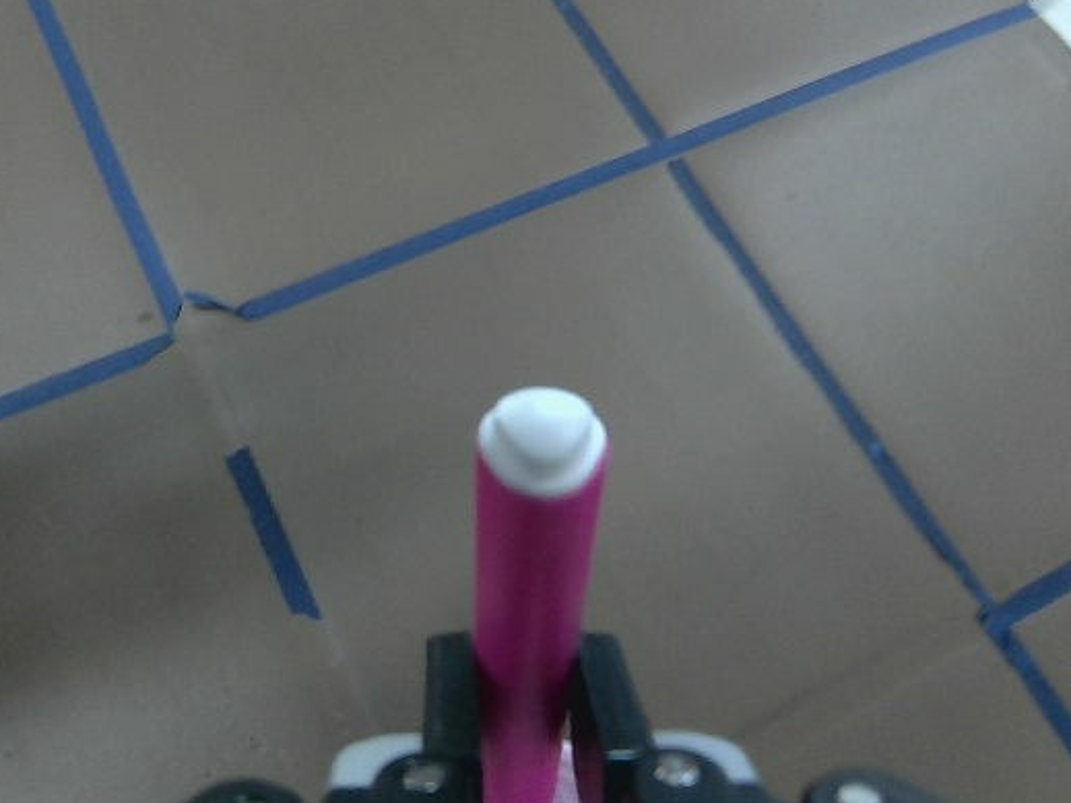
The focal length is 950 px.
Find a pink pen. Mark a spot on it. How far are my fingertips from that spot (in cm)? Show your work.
Where the fingertips would meet: pixel (524, 705), depth ≈ 16.0 cm
Pink pen: pixel (535, 624), depth ≈ 12.8 cm
Ahead = object depth − fingertip depth = 12.8 − 16.0 = -3.2 cm
Right of the fingertips ≈ -0.1 cm
Down from the fingertips ≈ -2.3 cm
Straight-line distance = √(ahead² + right² + down²) = √((-3.2)² + (-0.1)² + (-2.3)²) = 3.9 cm
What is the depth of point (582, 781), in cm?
14.3
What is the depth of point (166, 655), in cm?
34.9
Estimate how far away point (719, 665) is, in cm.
36.1
